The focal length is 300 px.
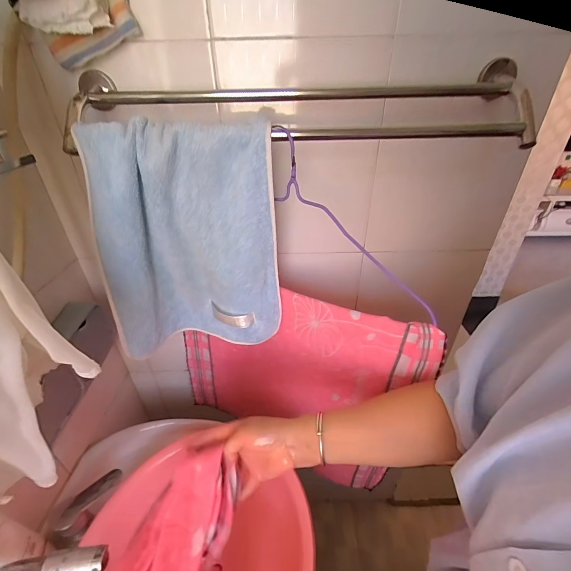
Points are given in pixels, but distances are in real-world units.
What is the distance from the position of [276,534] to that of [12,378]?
49.0cm

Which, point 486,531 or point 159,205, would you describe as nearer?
point 486,531

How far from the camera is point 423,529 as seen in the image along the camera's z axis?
120.4 centimetres

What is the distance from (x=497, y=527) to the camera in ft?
0.72

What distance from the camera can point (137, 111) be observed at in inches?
16.16

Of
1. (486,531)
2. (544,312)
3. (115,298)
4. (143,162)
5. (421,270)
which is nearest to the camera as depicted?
(486,531)

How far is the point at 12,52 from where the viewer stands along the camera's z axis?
1.299 feet

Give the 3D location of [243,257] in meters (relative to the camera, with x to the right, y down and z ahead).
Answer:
(-0.061, -0.041, 0.439)

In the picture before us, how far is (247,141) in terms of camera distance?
374 mm

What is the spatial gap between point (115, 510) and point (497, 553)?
548mm

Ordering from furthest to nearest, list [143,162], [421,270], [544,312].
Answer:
[421,270], [143,162], [544,312]

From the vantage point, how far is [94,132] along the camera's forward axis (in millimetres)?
365

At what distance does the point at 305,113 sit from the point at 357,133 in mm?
110

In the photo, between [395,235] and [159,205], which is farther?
[395,235]

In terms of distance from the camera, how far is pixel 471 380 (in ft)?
1.01

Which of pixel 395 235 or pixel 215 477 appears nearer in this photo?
pixel 215 477

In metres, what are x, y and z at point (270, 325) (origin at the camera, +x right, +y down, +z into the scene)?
(-0.025, 0.069, 0.519)

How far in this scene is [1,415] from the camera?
0.24 meters

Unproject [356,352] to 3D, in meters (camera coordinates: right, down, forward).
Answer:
(0.112, 0.106, 0.473)

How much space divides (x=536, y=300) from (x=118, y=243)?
480mm

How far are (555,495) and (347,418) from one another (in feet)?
0.68

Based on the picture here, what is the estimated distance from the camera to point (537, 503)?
7.81 inches

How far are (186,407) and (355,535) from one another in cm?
94.0
